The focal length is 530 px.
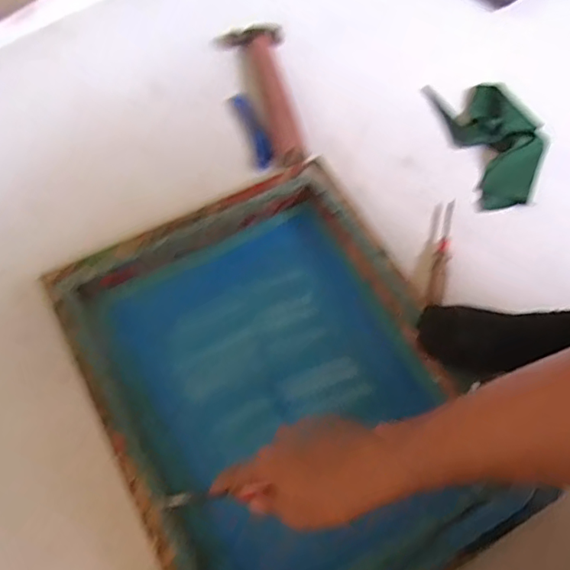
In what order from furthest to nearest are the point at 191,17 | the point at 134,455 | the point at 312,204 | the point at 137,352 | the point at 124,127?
1. the point at 191,17
2. the point at 124,127
3. the point at 312,204
4. the point at 137,352
5. the point at 134,455

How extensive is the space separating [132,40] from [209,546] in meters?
0.689

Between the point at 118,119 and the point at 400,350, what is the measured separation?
496 millimetres

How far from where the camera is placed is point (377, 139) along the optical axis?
2.415 feet

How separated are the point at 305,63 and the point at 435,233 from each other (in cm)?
33.2

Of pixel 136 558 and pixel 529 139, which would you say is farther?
pixel 529 139

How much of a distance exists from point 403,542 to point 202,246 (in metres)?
0.379

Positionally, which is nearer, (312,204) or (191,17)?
(312,204)

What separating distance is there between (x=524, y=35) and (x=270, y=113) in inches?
16.56

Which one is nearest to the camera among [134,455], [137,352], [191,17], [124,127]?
[134,455]

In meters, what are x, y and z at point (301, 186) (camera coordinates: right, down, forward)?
(0.020, -0.119, 0.650)

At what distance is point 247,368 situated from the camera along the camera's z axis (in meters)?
0.596

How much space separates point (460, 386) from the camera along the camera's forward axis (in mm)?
572

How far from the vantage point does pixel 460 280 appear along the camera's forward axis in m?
0.634

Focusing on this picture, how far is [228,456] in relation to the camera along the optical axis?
54.1 cm

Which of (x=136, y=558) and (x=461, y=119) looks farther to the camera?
(x=461, y=119)

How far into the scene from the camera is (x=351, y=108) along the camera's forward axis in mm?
778

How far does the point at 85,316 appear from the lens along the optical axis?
22.75 inches

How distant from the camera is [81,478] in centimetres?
54.1

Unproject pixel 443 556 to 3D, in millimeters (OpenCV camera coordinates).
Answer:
(144, 247, 486)

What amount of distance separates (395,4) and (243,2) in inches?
9.76

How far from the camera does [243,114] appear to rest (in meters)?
0.732

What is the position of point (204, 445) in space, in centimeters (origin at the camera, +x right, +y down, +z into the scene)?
(-8.2, 16.3, 54.5)
